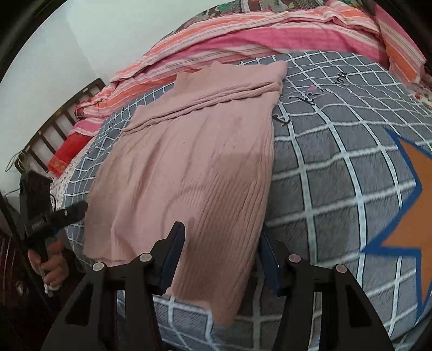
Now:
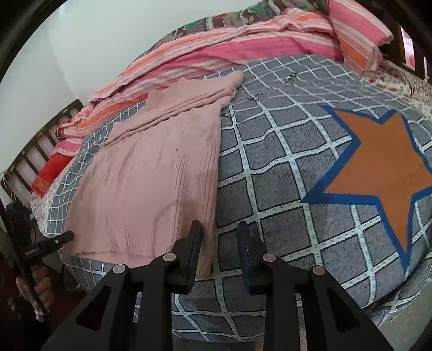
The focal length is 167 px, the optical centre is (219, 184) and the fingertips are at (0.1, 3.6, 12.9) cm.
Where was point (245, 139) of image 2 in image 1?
[307, 162]
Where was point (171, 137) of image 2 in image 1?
[208, 133]
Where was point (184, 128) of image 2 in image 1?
[224, 124]
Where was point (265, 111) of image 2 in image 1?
[330, 125]
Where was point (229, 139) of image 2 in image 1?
[287, 157]
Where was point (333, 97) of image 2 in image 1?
[392, 116]
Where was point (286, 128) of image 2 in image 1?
[355, 157]
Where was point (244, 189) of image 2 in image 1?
[303, 234]
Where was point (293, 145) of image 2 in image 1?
[363, 182]
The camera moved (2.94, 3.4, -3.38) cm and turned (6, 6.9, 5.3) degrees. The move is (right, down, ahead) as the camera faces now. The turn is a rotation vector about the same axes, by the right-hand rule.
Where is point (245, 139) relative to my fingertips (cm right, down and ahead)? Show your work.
In image 1: (307, 162)
Lens distortion: too large to triangulate
Depth ≈ 16.1 cm
Right of the camera = (x - centre x) * depth / focal length = (245 - 219) * 16.1 / 167 = 2.5 cm
Down from the camera = (y - centre y) * depth / focal length = (139 - 184) * 16.1 / 167 = -4.3 cm
Offset = (right, down, depth) - fingertips = (2.5, -4.3, 16.1) - (0.1, 3.6, 12.9) = (2.4, -7.9, 3.2) cm
Would the fingertips close on that exact spot? no
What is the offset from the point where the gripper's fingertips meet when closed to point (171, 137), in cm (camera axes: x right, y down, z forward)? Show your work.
In image 1: (208, 133)
Lens distortion: too large to triangulate
Depth ≈ 21.7 cm
Right of the camera ≈ -6.6 cm
Down from the camera ≈ -6.4 cm
Offset = (right, down, depth) - fingertips = (-6.6, -6.4, 21.7) - (0.1, 3.6, 12.9) = (-6.7, -10.0, 8.8) cm
Would the fingertips close on that exact spot? no
